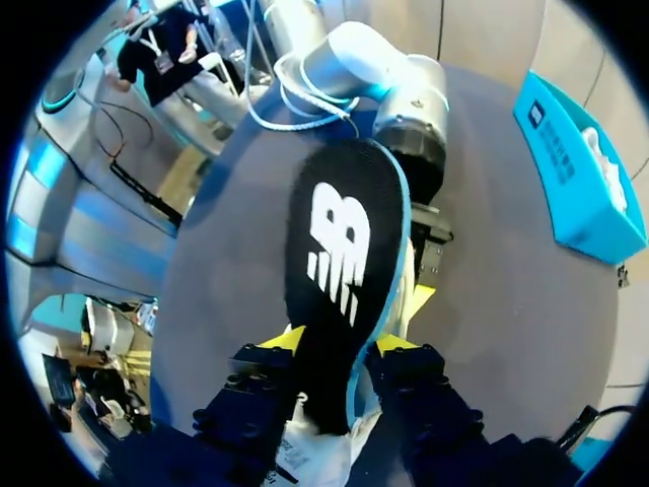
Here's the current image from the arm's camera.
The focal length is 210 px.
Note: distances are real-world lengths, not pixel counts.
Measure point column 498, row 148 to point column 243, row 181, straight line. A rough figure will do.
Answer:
46 cm or so.
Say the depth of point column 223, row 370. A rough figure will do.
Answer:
22 cm or so.
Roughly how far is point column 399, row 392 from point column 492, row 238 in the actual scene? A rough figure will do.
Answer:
26 cm or so.
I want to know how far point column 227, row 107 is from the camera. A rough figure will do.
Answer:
I'd say 94 cm.
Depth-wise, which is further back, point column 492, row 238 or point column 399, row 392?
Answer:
Point column 492, row 238, it's more distant.
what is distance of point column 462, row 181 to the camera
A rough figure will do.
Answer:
27 cm.
